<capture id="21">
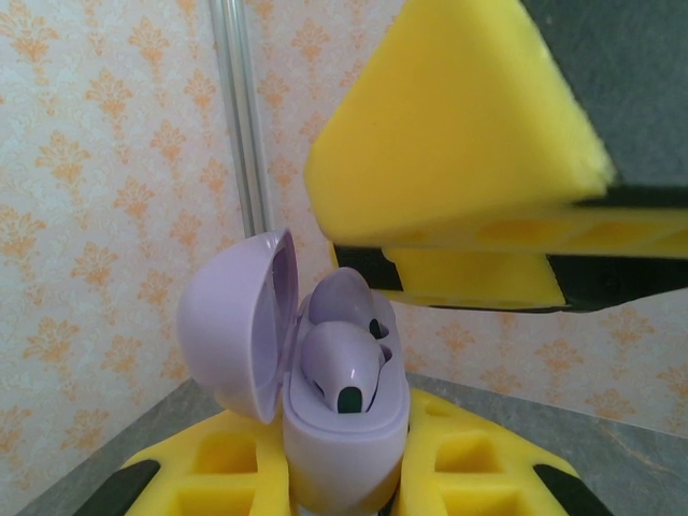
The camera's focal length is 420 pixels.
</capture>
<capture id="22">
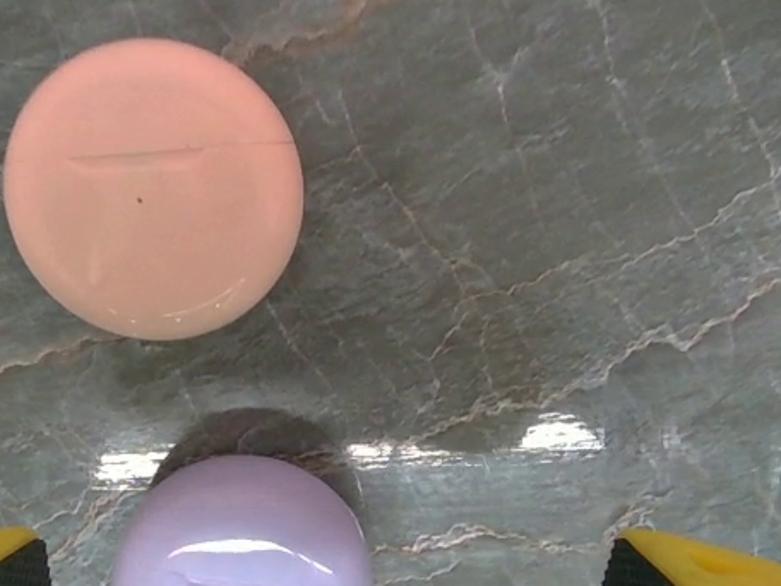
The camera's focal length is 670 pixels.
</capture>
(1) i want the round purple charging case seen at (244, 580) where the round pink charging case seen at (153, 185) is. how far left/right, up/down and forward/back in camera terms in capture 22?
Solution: 12 mm left; 69 mm up; 18 mm back
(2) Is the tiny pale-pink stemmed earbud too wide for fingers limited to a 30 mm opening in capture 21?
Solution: nope
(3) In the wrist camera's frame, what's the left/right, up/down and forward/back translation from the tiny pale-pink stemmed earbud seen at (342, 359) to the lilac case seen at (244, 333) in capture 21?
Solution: 13 mm left; 4 mm up; 4 mm back
